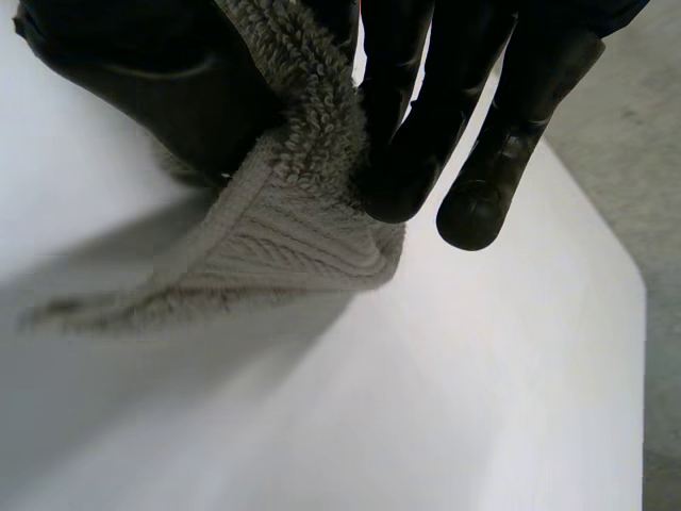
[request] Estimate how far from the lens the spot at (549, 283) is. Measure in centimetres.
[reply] roughly 43.7 centimetres
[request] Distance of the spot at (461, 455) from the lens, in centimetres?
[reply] roughly 25.4 centimetres
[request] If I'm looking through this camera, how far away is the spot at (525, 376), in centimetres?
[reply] roughly 33.2 centimetres
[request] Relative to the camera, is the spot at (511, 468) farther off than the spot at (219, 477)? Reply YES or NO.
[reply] YES
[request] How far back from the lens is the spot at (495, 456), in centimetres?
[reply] roughly 27.2 centimetres
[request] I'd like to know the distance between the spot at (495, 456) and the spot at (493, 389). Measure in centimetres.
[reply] roughly 4.5 centimetres
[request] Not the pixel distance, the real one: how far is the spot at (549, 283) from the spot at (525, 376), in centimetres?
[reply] roughly 14.3 centimetres
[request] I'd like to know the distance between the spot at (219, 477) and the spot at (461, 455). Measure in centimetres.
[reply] roughly 15.1 centimetres
